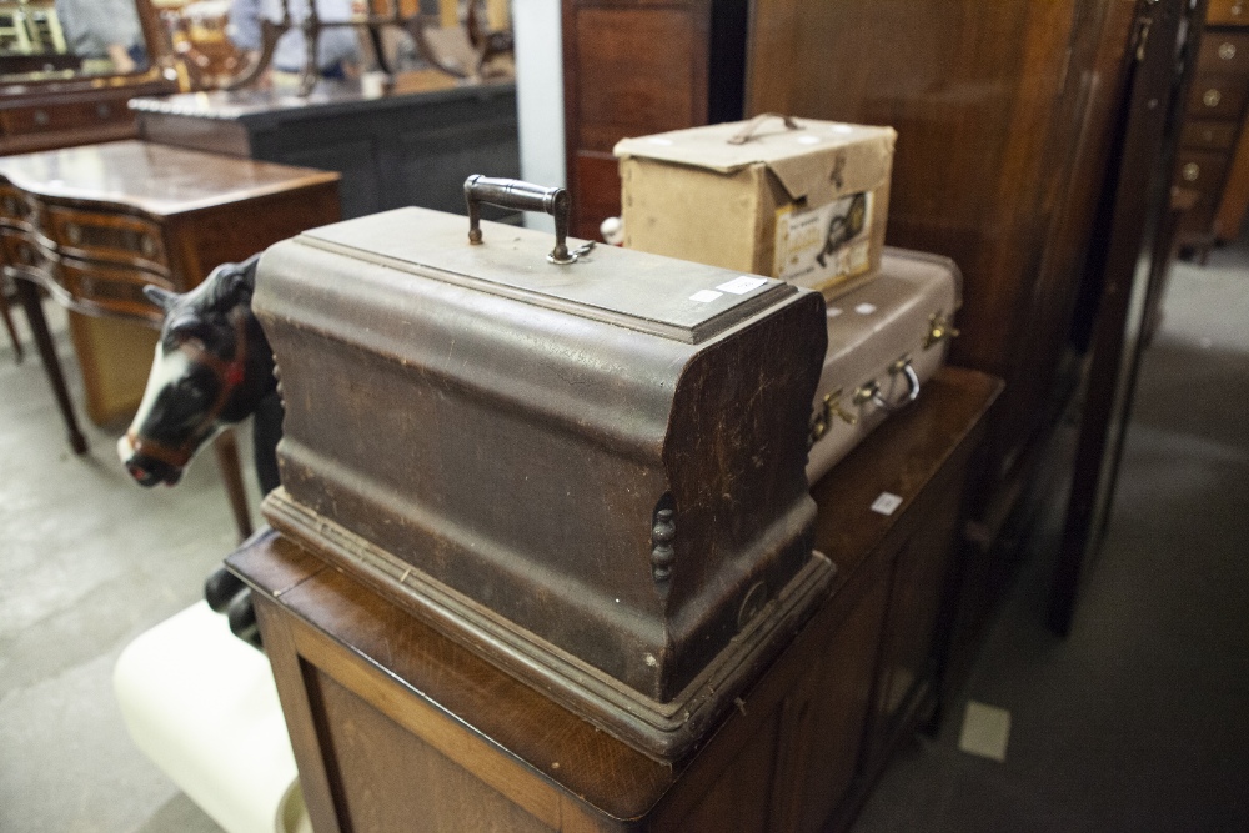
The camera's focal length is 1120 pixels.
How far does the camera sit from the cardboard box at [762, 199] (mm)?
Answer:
1241
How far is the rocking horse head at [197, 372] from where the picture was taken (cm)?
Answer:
130.8
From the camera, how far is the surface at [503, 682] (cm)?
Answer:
103.1
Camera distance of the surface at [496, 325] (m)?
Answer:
0.934
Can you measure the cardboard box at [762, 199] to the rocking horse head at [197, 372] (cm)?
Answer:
67.8
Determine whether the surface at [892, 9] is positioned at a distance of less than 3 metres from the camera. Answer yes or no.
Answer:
Yes.
